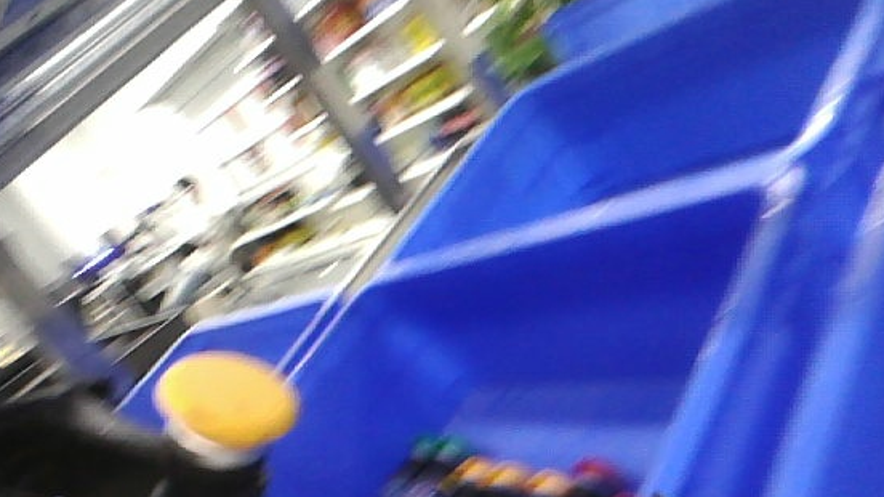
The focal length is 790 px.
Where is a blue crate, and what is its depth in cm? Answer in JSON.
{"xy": [721, 87], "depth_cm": 76.3}
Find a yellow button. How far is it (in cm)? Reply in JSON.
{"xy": [228, 396], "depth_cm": 21.5}
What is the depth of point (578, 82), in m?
0.841
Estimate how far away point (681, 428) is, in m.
0.341
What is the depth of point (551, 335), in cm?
65.5
